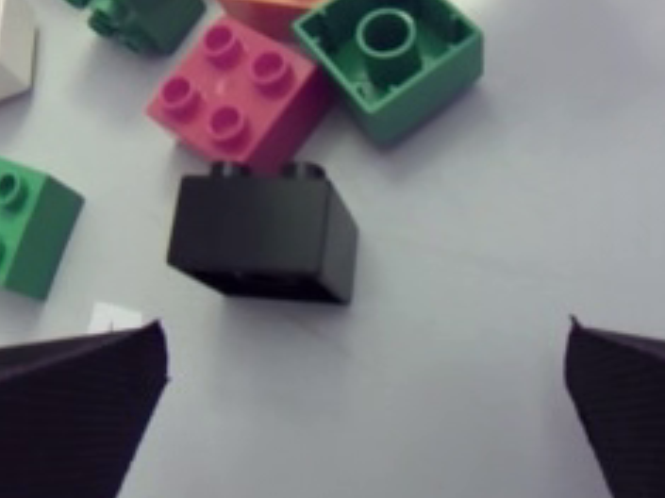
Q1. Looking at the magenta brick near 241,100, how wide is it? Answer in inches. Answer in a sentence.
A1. Width-wise, the magenta brick near 241,100 comes in at 1.4 in.

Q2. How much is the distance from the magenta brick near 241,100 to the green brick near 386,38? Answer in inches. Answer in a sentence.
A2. The actual distance between the magenta brick near 241,100 and the green brick near 386,38 is close to 1.5 in.

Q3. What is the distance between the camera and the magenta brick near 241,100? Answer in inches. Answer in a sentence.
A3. In this image, the depth of the magenta brick near 241,100 is roughly 5.7 in.

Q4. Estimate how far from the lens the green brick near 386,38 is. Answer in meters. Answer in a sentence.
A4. The green brick near 386,38 lies at roughly 0.150 m from the camera.

